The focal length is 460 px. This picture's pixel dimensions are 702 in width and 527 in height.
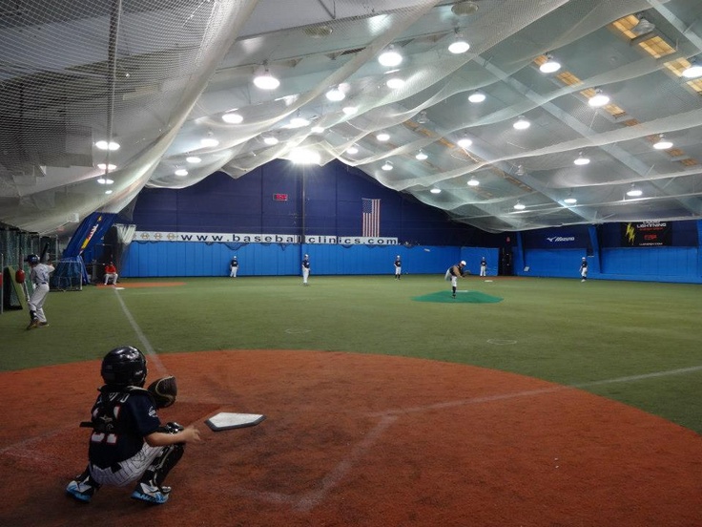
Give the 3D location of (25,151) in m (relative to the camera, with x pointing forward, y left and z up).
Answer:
(7.70, 5.42, 1.87)

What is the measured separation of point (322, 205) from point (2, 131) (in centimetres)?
3362

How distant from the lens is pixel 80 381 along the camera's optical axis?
6.46 m

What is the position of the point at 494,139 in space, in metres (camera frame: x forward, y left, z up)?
(22.73, -7.06, 6.07)

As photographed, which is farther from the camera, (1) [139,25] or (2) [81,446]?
(1) [139,25]

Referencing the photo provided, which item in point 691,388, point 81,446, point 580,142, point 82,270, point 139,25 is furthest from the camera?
point 82,270

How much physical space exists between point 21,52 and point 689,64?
1857cm

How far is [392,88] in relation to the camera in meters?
14.4

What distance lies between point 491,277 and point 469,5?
102 feet

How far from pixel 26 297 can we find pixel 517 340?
52.7ft

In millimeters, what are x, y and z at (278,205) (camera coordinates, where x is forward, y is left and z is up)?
(38469, 5992, 4801)

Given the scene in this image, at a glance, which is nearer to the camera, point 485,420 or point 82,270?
point 485,420

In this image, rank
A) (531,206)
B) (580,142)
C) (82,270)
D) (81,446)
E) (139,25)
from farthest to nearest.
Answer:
(531,206) → (82,270) → (580,142) → (139,25) → (81,446)

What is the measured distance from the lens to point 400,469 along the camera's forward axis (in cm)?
384

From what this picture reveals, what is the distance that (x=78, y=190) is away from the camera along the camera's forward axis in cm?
1445

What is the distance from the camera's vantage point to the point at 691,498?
337 cm

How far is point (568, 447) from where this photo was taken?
4.30 m

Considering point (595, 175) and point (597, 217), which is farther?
point (597, 217)

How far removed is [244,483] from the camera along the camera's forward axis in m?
3.61

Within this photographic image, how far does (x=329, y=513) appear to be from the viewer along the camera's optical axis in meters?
3.17

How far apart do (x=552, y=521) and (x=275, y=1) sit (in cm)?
872

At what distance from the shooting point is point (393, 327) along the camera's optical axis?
11.3 meters

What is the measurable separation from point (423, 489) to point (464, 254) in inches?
1632
